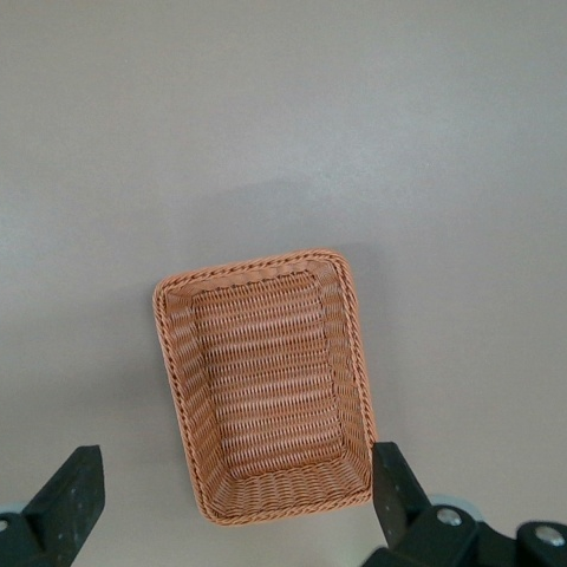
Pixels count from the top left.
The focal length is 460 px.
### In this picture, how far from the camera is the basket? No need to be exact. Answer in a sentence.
The depth is 621 millimeters.

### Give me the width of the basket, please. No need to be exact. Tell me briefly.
Around 243 millimeters across.

